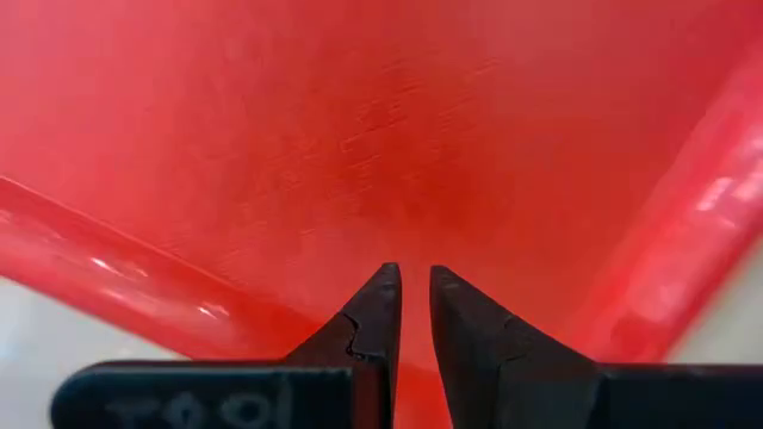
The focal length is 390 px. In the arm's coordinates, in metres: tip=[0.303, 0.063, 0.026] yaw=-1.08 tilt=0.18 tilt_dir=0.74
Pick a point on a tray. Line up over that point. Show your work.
Tray: at (357, 142)
Going straight down, the gripper lands at: (416, 257)
Error right in the picture ~ -0.020 m
Error up in the picture ~ 0.040 m
Picture right, in the arm's axes = (cos(yaw), sin(yaw)) = (cos(-1.08), sin(-1.08)) = (0.471, -0.882)
Picture up, in the arm's axes = (-sin(yaw), cos(yaw)) = (0.882, 0.471)
Move = error right * picture right + error up * picture up = -0.020 * (0.471, -0.882) + 0.040 * (0.882, 0.471) = (0.026, 0.036) m
Target = tip + move = (0.303, 0.063) + (0.026, 0.036) = (0.329, 0.099) m
Distance to move = sqrt(0.026**2 + 0.036**2) = 0.044 m
Already lined up (within 0.02 m)? 0.044 >= 0.02, so no
